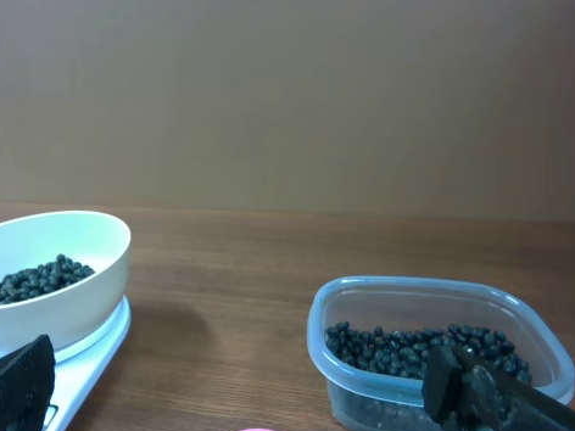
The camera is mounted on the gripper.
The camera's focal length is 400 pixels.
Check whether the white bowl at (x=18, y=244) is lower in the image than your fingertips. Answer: No.
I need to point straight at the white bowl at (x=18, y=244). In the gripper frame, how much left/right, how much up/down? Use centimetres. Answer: Shift 23.0 centimetres left and 11.6 centimetres down.
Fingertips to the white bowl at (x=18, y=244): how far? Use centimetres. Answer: It measures 37.7 centimetres.
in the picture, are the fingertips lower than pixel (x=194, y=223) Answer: Yes.
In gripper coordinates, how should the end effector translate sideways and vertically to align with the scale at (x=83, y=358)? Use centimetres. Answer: You'd move 13.6 centimetres left and 17.1 centimetres down.
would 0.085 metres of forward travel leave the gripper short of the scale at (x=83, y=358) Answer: yes
